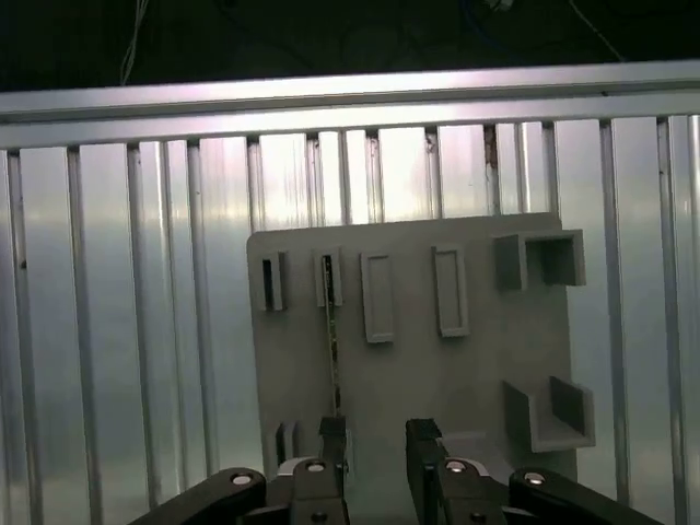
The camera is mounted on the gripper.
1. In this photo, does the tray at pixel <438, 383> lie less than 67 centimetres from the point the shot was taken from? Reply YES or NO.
YES
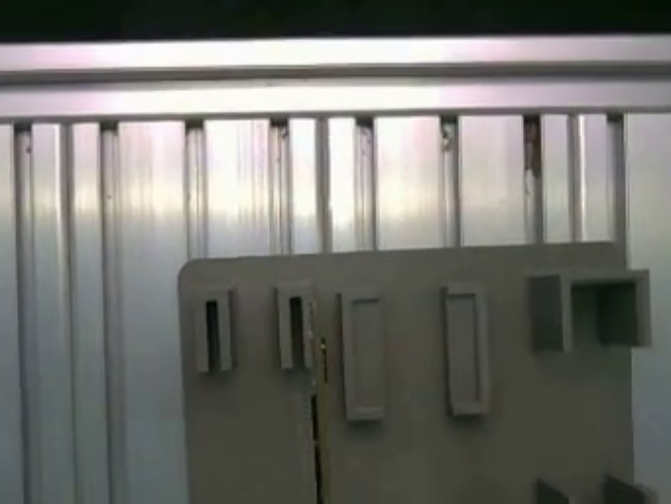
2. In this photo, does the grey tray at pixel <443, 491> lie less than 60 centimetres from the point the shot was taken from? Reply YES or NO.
YES
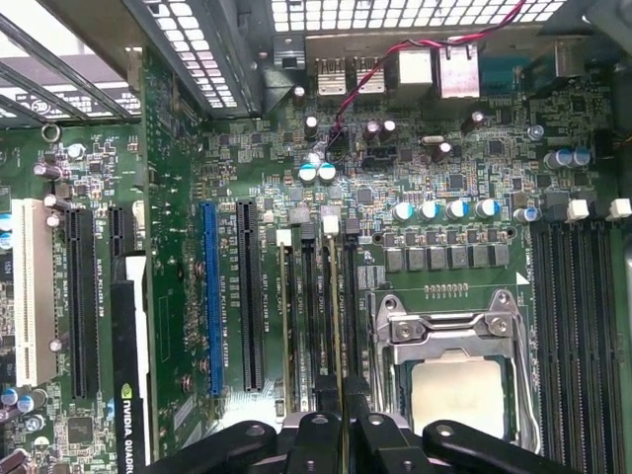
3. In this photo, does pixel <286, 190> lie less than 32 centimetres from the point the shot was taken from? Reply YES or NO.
YES
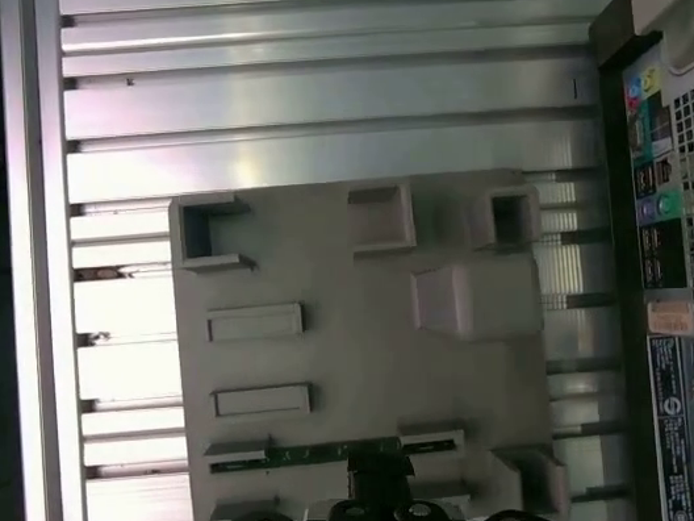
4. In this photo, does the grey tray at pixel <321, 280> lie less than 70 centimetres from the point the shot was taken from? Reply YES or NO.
YES
